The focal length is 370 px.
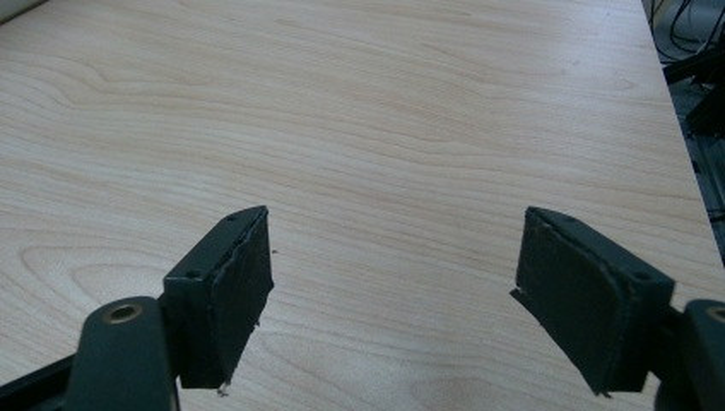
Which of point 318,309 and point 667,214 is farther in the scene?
point 667,214

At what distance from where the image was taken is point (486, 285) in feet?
0.497

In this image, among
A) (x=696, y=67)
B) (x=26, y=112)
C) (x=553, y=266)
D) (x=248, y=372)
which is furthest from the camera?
(x=696, y=67)

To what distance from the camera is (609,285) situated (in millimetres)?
67

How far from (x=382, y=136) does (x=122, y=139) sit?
0.142m

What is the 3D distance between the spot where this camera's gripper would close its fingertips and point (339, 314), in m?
0.051

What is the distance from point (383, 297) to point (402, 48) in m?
0.186

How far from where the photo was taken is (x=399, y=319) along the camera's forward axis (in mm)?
143

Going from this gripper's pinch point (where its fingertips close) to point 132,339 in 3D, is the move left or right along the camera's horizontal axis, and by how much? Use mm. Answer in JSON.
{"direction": "left", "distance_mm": 44}

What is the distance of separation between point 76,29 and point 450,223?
0.306 m

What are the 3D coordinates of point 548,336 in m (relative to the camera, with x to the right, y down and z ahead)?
(0.070, 0.049, 0.138)

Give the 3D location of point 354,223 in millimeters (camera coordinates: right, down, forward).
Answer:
(-3, 8, 169)

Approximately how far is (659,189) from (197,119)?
24.8cm

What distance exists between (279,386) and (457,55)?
230 mm

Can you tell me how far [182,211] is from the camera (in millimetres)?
173

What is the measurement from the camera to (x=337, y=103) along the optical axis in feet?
0.730

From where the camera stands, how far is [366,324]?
0.141 m

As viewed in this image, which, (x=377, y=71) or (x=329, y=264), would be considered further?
(x=377, y=71)

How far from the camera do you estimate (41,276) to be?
0.152 m

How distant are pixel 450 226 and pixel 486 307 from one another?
0.039 meters

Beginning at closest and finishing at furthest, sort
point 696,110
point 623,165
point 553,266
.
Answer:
point 553,266, point 623,165, point 696,110

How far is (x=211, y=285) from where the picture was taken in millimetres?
66

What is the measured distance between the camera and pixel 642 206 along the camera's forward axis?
17.7cm

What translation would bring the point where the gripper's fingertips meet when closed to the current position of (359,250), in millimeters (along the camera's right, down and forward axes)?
(-10, 13, 48)

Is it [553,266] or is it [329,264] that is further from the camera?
[329,264]

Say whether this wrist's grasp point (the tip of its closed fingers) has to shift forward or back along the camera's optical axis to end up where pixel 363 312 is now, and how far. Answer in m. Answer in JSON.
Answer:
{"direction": "forward", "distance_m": 0.032}

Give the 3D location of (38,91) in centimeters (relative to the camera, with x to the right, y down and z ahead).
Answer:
(-19.9, -7.0, 22.8)
